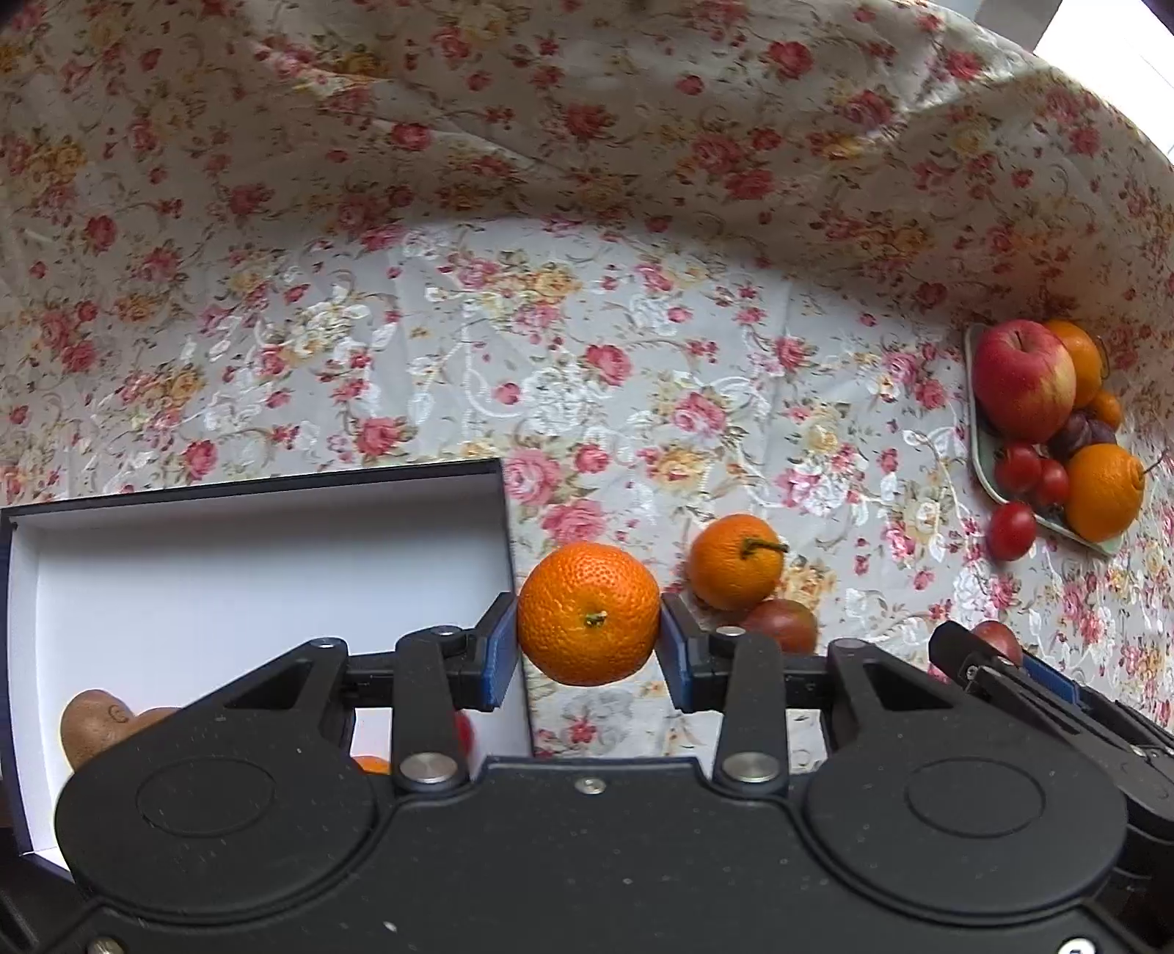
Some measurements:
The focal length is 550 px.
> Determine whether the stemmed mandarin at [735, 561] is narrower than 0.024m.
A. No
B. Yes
A. No
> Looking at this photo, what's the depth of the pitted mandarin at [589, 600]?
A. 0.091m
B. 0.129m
B. 0.129m
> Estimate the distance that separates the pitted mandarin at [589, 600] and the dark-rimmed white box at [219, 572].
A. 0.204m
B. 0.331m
A. 0.204m
